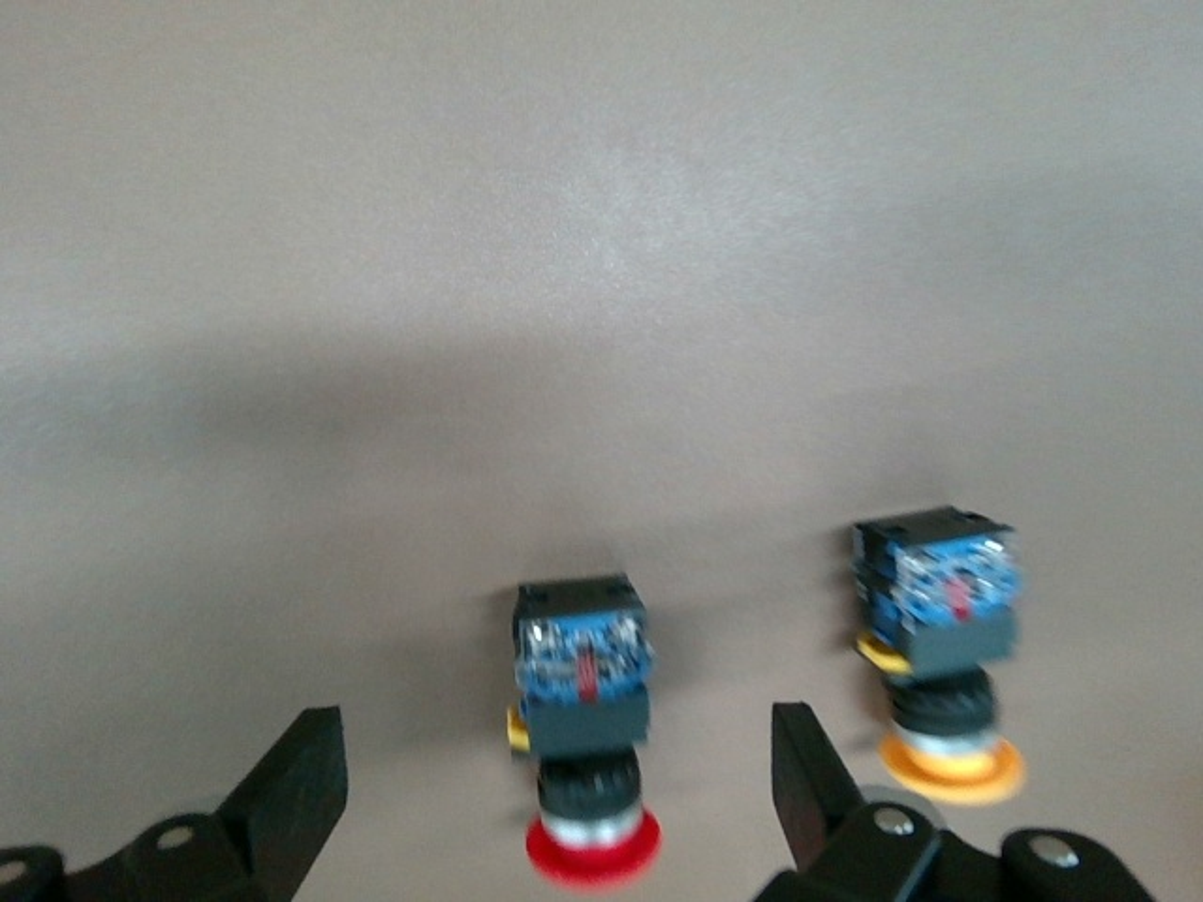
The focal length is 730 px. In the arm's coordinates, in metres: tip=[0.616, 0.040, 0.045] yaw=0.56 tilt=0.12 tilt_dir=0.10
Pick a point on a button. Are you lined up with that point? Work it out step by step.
Button: pixel (587, 743)
Where the gripper would land: (553, 676)
Gap right in the image ≈ 0.008 m
Gap up in the image ≈ -0.019 m
Image right, in the arm's axes = (cos(yaw), sin(yaw)) = (cos(0.56), sin(0.56)) = (0.847, 0.531)
Image up, in the arm's axes = (-sin(yaw), cos(yaw)) = (-0.531, 0.847)
Move = gap right × image right + gap up × image up = 0.008 × (0.847, 0.531) + (-0.019) × (-0.531, 0.847) = (0.017, -0.012) m
Goal = tip + move = (0.616, 0.040) + (0.017, -0.012) = (0.633, 0.028) m
Length of the move = √(0.017² + (-0.012)²) = 0.021 m
Lined up (within 0.02 m)? 0.021 ≥ 0.02, so no
